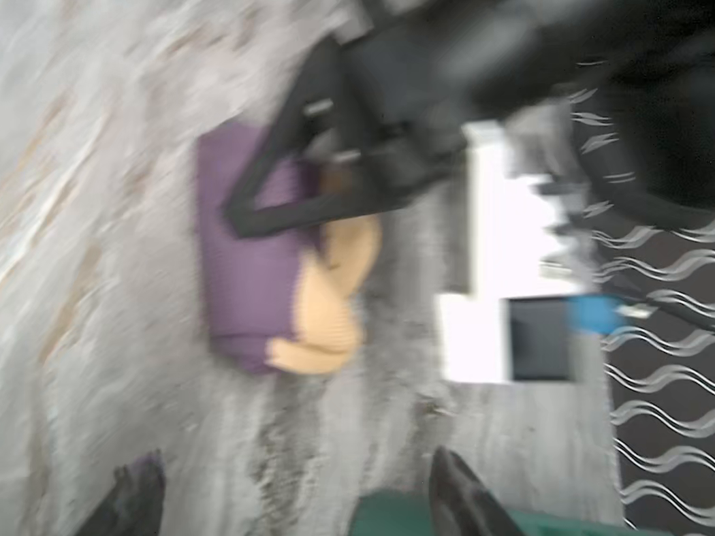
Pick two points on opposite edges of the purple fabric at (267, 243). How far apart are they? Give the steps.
True size ≈ 4.7 cm
Opposite edges: (200, 250), (306, 240)
Size in the image = √((306 - 200)² + (250 - 240)²) = 106 px
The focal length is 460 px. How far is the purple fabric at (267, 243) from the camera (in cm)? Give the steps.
Distance = focal length · true size / size in the image = 460 · 4.7 / 106 = 20.4 cm
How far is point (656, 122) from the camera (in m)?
0.165
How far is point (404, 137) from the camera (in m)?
0.147
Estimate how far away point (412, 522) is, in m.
0.218
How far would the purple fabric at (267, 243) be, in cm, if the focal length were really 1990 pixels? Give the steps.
Distance = focal length · true size / size in the image = 1990 · 4.7 / 106 = 88.2 cm
